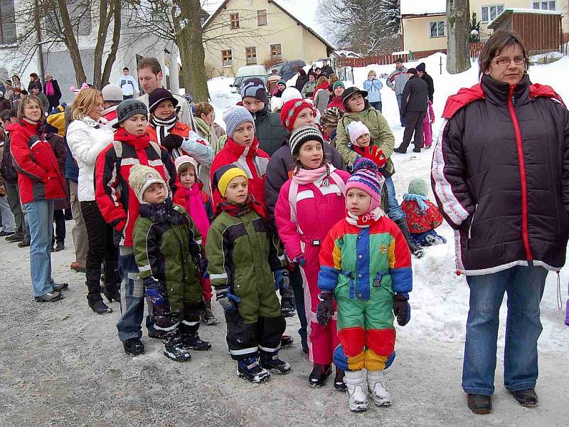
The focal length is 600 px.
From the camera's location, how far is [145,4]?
25.6 metres

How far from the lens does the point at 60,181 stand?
685cm

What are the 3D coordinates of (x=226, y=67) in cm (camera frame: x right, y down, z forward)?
(-530, -1330, 5488)

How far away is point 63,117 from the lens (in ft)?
27.8

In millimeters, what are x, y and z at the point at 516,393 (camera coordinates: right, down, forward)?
(1488, 1155, 3846)

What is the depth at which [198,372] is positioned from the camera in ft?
15.1

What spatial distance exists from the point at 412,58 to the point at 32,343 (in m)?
40.6

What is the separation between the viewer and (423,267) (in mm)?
6340

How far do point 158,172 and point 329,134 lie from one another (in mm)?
3621

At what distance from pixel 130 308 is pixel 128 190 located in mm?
989

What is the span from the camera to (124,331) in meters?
5.04

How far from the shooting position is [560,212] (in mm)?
3576

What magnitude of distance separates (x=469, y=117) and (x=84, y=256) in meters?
5.36

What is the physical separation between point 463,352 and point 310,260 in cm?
154

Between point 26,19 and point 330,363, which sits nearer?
point 330,363

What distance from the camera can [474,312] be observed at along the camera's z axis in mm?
3783

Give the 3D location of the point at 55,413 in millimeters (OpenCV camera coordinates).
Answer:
(-1554, 1356, 4078)

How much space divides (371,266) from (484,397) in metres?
1.07

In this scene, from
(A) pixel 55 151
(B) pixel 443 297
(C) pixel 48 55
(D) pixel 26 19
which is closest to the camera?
(B) pixel 443 297

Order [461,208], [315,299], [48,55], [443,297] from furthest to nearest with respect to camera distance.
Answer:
[48,55] > [443,297] > [315,299] > [461,208]

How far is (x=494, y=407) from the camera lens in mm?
3779

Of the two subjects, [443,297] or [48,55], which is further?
[48,55]

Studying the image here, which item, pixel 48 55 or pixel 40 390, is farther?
pixel 48 55
